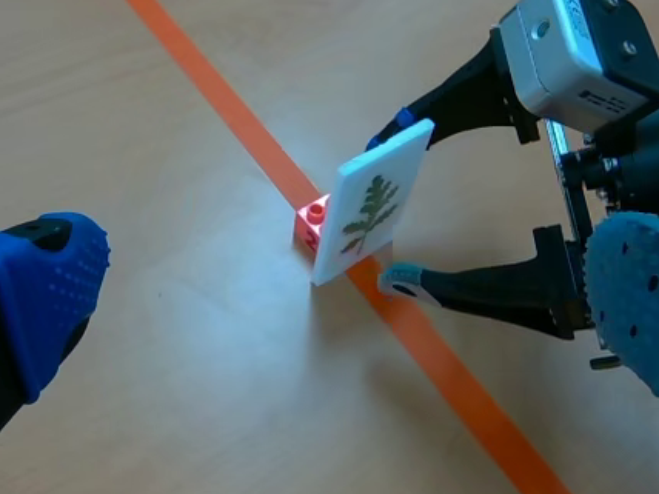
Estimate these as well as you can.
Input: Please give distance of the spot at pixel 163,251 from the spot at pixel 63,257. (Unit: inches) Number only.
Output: 9.0
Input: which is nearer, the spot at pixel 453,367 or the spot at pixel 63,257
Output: spot at pixel 63,257
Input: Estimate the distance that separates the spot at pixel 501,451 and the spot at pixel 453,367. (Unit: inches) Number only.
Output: 1.7
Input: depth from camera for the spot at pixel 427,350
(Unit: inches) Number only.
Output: 12.3
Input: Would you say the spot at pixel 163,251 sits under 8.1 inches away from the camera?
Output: No
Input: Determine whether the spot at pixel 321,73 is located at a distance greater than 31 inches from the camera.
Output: No
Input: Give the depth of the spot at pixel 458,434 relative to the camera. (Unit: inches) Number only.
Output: 11.5
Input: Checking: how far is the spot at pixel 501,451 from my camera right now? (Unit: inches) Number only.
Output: 11.4
